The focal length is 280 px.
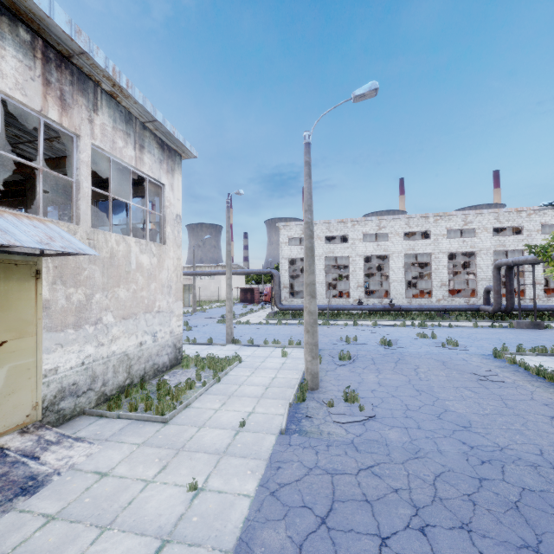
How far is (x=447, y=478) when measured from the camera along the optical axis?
16.7 ft

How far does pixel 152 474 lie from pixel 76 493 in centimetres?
122

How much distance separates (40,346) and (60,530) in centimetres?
424

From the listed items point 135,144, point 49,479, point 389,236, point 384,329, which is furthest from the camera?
point 389,236

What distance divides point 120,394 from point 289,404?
208 inches

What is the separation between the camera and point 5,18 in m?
6.24

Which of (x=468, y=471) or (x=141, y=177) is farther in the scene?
(x=141, y=177)

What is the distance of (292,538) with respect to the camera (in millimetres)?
3934

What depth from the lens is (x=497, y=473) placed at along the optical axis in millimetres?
5184

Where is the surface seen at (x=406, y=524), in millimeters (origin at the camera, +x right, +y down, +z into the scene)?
(1934, 3694, 4141)

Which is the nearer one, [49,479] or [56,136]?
[49,479]

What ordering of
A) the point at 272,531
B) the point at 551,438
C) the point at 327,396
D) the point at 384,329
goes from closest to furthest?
the point at 272,531, the point at 551,438, the point at 327,396, the point at 384,329

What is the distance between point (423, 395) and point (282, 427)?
16.5 feet

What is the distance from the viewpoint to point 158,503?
462cm

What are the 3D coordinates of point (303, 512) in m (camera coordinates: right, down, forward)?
(0.42, 3.73, 4.38)

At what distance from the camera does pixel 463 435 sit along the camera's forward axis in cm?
648

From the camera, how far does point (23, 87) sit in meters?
6.58

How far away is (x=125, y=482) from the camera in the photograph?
512 cm

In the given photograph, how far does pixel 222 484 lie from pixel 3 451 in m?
4.62

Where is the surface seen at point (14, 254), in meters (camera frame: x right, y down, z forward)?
(-5.96, -0.50, 6.29)

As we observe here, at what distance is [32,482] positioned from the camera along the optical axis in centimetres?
508

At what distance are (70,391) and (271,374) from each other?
21.5 ft

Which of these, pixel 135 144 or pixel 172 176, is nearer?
pixel 135 144
